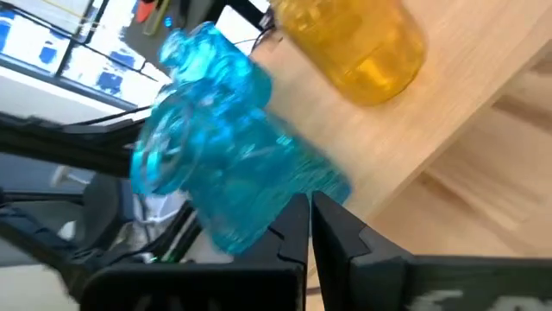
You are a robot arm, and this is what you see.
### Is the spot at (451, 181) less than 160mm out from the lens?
nope

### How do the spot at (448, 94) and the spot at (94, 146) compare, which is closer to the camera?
spot at (448, 94)

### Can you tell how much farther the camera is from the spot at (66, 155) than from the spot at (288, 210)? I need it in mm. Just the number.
247

